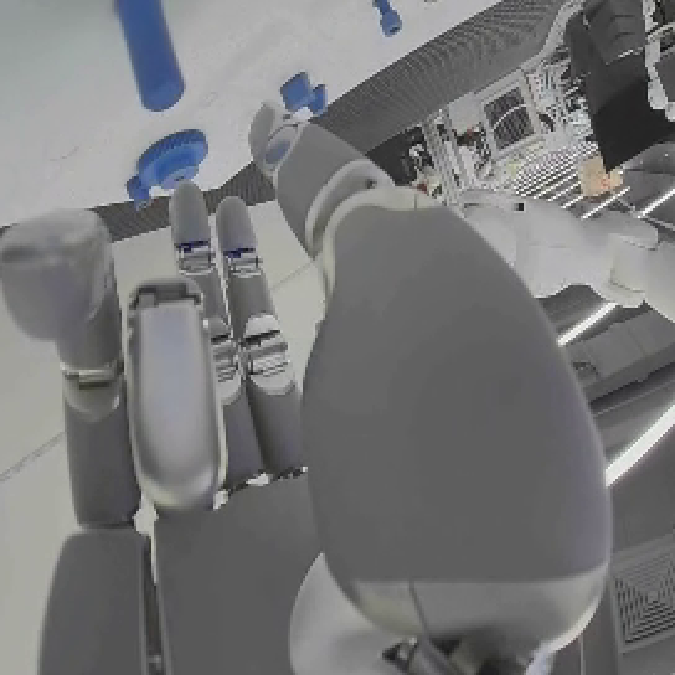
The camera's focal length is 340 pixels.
(1) Which one is less deep in the scene, the point at x=482, y=63 or the point at x=93, y=115? Answer in a sentence.
Solution: That would be the point at x=93, y=115.
(2) From this vantage point, how far off is the cylinder at x=150, y=43, in mm? Tell me briefly.
Solution: Depth: 78 mm.
